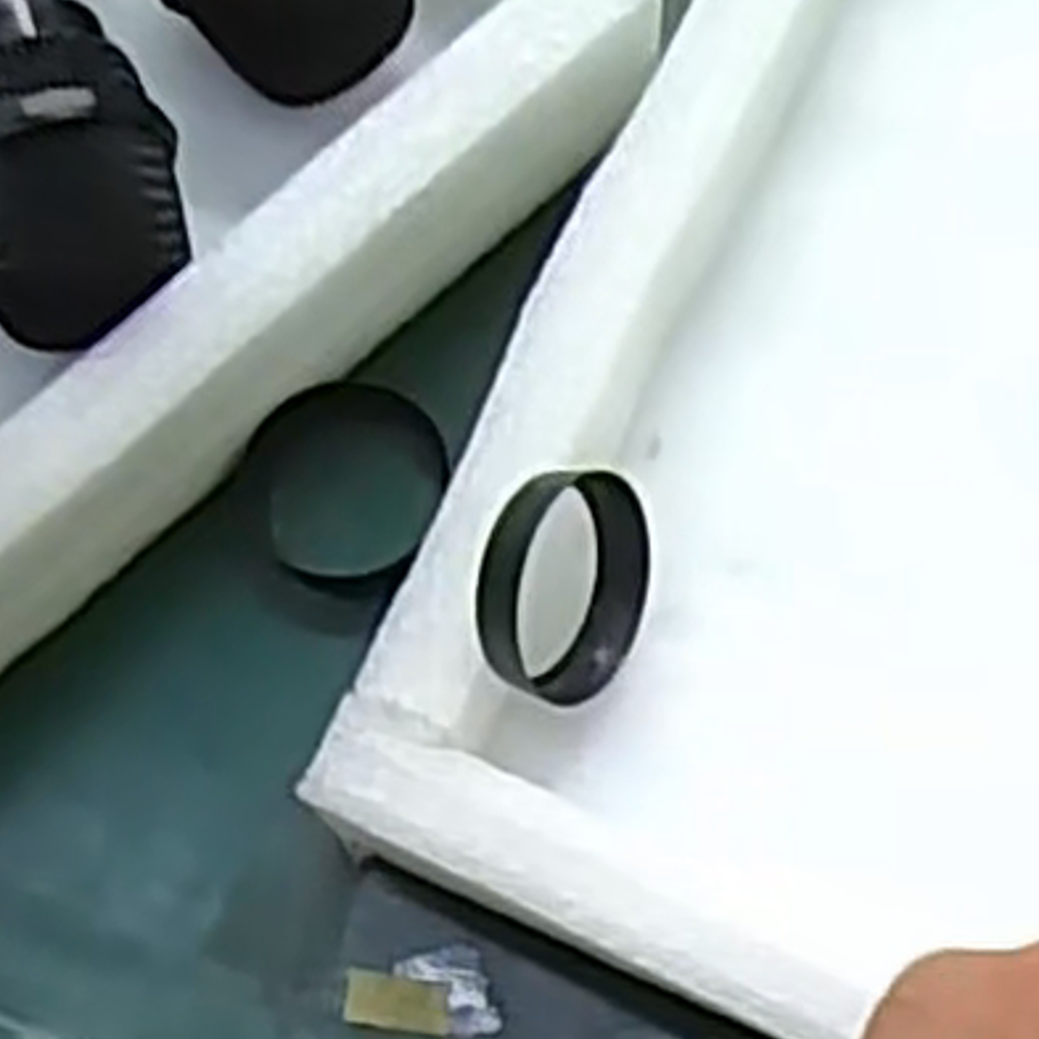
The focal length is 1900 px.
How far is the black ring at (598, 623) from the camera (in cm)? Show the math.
Opposite edges: (563, 470), (563, 708)
Actual size ≈ 4.5 cm
Size in the image = 708 − 470 = 238 px
Depth = focal length × actual size ÷ size in the image = 1900 × 4.5 ÷ 238 = 35.9 cm
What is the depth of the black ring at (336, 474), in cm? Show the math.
Opposite edges: (349, 379), (349, 595)
Actual size ≈ 4.6 cm
Size in the image = 595 − 379 = 216 px
Depth = focal length × actual size ÷ size in the image = 1900 × 4.6 ÷ 216 = 40.5 cm
